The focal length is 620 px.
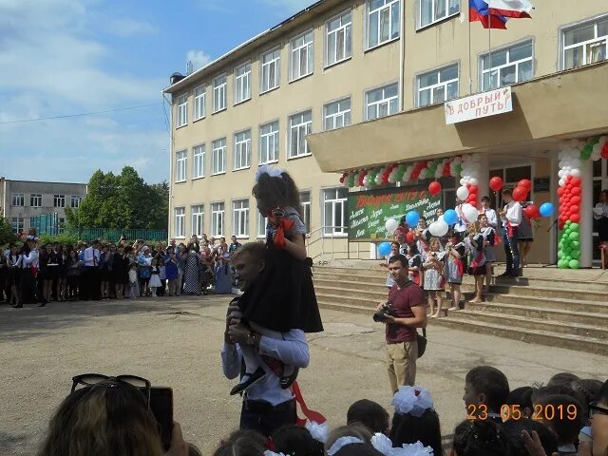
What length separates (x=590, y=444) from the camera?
288 centimetres

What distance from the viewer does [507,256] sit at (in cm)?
1437

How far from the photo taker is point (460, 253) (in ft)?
44.9

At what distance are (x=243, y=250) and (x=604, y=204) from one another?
1334 cm

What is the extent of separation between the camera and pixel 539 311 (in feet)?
39.4

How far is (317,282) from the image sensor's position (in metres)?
19.2

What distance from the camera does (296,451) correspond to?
8.52ft

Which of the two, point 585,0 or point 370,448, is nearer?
point 370,448

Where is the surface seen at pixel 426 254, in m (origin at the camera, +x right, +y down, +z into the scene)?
(2.68, 0.57, 13.67)

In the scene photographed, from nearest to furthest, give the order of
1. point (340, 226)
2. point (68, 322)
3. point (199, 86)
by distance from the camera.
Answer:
1. point (68, 322)
2. point (340, 226)
3. point (199, 86)

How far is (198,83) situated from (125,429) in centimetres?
3528

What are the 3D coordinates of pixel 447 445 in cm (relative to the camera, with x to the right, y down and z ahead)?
(123, 186, 533)

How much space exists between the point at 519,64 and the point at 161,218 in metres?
58.5

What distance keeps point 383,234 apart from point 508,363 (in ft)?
36.8

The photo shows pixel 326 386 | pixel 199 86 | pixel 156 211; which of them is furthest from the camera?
pixel 156 211

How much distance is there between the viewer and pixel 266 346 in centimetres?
310

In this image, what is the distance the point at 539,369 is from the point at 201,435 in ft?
17.3

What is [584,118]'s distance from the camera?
13.7 metres

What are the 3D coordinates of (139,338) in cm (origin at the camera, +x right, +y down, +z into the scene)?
(-313, 210, 1184)

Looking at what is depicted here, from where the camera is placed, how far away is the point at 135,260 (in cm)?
2050

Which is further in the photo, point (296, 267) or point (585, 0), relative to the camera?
point (585, 0)

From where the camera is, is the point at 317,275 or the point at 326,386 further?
the point at 317,275

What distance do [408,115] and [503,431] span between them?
16.0m
